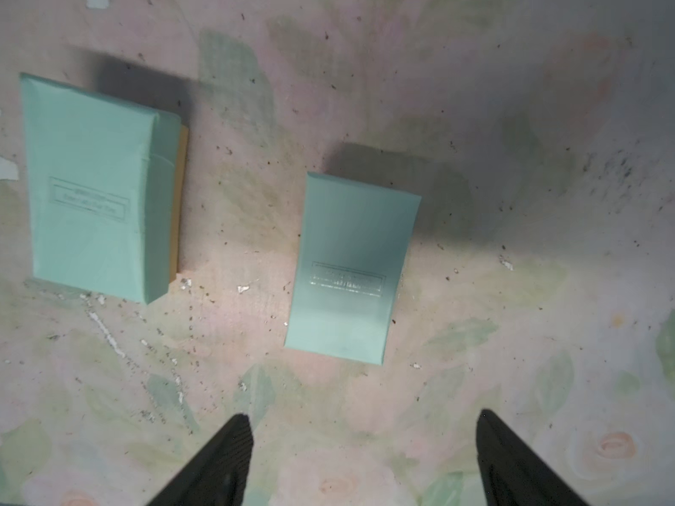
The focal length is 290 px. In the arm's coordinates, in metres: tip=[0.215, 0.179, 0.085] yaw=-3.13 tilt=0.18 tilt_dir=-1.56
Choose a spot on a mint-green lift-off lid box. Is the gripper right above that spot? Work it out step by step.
Mint-green lift-off lid box: at (359, 217)
Where the gripper would land: (357, 339)
Error right in the image ≈ 0.000 m
Error up in the image ≈ 0.056 m
Image right, in the arm's axes = (cos(yaw), sin(yaw)) = (cos(-3.13), sin(-3.13)) = (-1.000, -0.012)
Image up, in the arm's axes = (-sin(yaw), cos(yaw)) = (0.012, -1.000)
Move = error right × image right + error up × image up = 0.000 × (-1.000, -0.012) + 0.056 × (0.012, -1.000) = (0.001, -0.056) m
Target = tip + move = (0.215, 0.179) + (0.001, -0.056) = (0.216, 0.123) m
Length of the move = √(0.001² + (-0.056)²) = 0.056 m
Lined up (within 0.02 m)? 0.056 ≥ 0.02, so no
